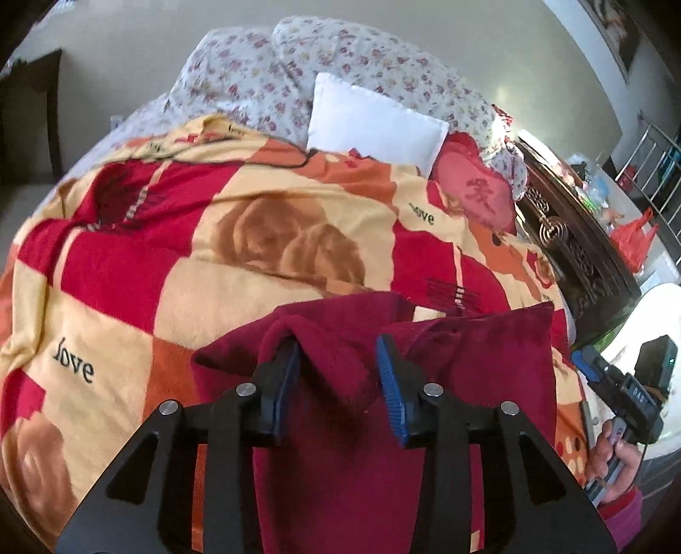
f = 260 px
Which would the camera see as farther away: the spot at pixel (x=393, y=119) or the spot at pixel (x=166, y=412)?
1) the spot at pixel (x=393, y=119) 2) the spot at pixel (x=166, y=412)
-> 1
The spot at pixel (x=393, y=119) and the spot at pixel (x=327, y=227): distance?
1) 49.2 centimetres 2) 89.4 centimetres 3) 162.6 centimetres 4) 295.6 centimetres
-> 1
Figure out the depth difference between the spot at pixel (x=352, y=70) and the closer spot at pixel (x=238, y=327)
1) 37.7 centimetres 2) 78.0 centimetres
-> 1
Quick one: depth of the spot at pixel (x=358, y=58)?
1) 94.8 centimetres 2) 31.4 centimetres 3) 54.6 centimetres
-> 3
How much distance separates the camera from the spot at pixel (x=136, y=332)?
1) 41.9 centimetres 2) 25.9 centimetres 3) 16.0 centimetres
-> 3
